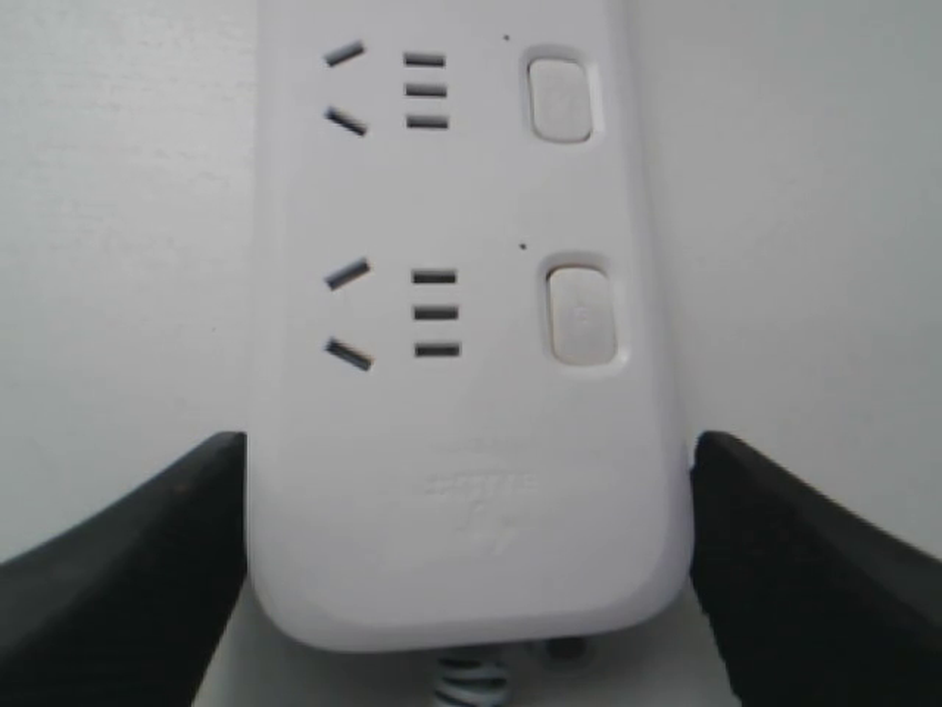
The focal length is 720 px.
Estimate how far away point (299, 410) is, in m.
0.113
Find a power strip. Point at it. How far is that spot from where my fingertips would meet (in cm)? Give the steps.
Where the fingertips would meet: pixel (478, 514), depth ≈ 12.0 cm
Power strip: pixel (468, 460), depth ≈ 11.4 cm
Forward = object depth − fingertip depth = 11.4 − 12.0 = -0.6 cm
Right of the fingertips ≈ -0.2 cm
Down from the fingertips ≈ -1.0 cm
Straight-line distance = √(forward² + right² + down²) = √((-0.6)² + (-0.2)² + (-1.0)²) = 1.2 cm
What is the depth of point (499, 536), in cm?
11.1
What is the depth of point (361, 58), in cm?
13.4
